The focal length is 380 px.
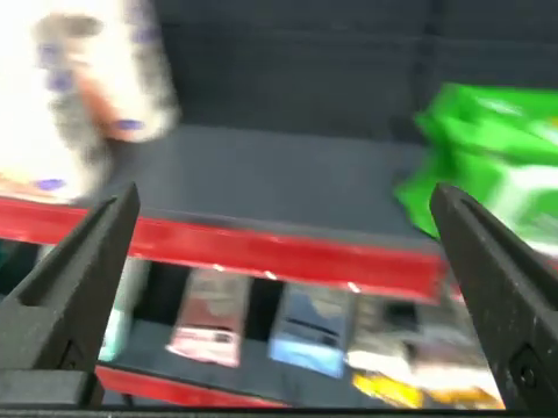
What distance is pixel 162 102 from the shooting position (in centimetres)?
40.0

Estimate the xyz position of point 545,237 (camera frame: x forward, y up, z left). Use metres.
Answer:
(0.289, -0.021, -0.195)

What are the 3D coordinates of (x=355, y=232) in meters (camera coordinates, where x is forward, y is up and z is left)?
(0.317, -0.020, -0.062)

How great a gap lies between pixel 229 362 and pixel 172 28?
549mm

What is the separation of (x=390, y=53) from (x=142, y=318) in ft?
2.060

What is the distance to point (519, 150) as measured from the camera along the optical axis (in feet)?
0.786

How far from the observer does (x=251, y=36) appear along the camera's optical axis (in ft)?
1.659

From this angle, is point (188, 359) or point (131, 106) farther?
point (188, 359)

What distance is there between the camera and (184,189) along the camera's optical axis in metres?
0.352

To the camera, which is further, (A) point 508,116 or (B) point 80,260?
(A) point 508,116

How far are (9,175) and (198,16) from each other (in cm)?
31.9

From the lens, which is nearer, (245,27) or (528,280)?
(528,280)

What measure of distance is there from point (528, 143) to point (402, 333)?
18.45 inches

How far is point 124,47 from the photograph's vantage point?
334 mm

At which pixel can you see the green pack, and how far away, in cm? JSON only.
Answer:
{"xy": [535, 163], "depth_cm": 24.4}

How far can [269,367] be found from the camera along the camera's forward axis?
67.8cm

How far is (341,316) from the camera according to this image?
0.691 meters

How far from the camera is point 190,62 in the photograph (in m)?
0.518

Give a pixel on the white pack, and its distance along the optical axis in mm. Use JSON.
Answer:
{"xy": [45, 93], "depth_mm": 269}
